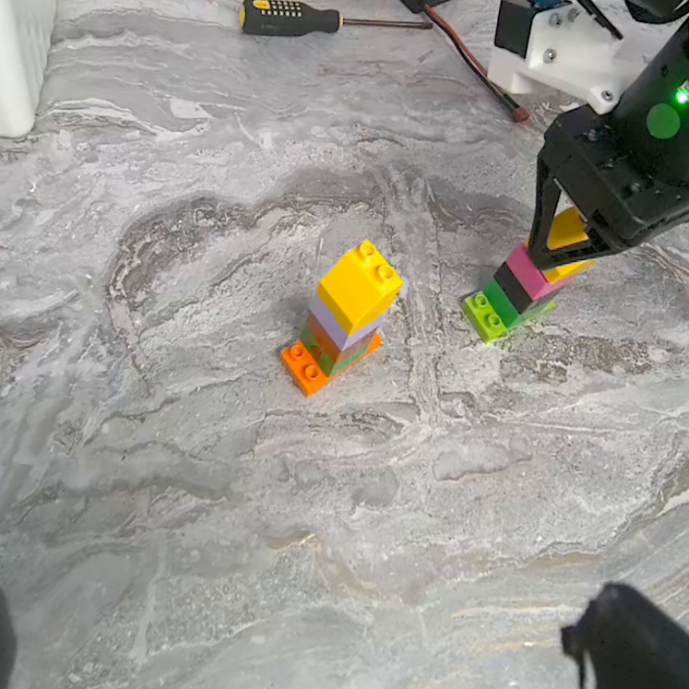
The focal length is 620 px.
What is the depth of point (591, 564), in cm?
37.2
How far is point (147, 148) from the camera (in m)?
0.475
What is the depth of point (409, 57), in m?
0.573
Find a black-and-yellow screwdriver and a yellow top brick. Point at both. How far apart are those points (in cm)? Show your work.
Black-and-yellow screwdriver: at (268, 16), depth ~ 54.4 cm
Yellow top brick: at (360, 289), depth ~ 33.7 cm
Gap in the image plane ~ 22.7 cm
Depth gap = 54.4 - 33.7 = 20.7 cm
Straight-line distance = sqrt(gap in the image plane**2 + depth gap**2) = sqrt(22.7**2 + 20.7**2) = 30.7 cm
